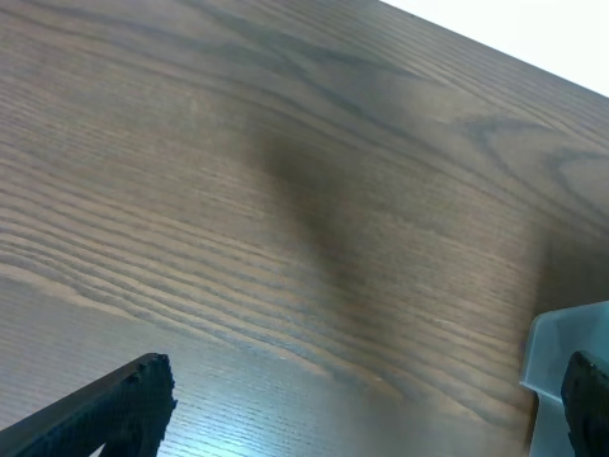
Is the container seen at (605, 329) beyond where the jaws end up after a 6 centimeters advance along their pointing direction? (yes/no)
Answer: yes
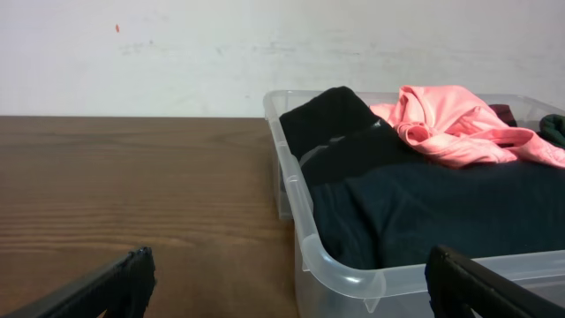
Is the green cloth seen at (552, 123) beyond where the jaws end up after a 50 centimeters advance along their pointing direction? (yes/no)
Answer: no
